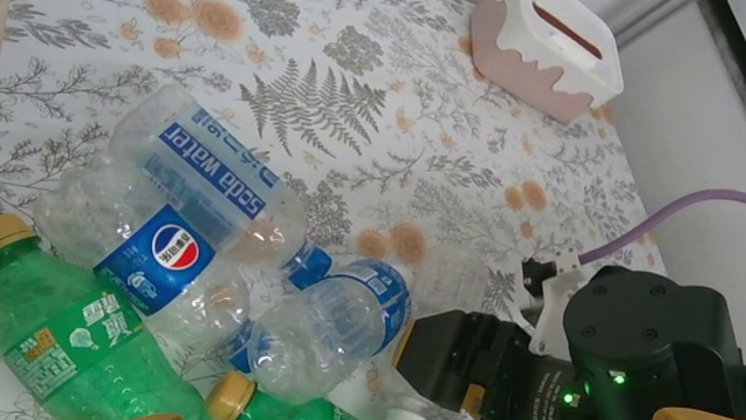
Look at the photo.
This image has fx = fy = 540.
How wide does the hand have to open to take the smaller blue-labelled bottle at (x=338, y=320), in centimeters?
About 6.2 centimeters, judging by the image.
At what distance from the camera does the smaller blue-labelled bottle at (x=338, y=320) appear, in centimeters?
About 34.9 centimeters from the camera.
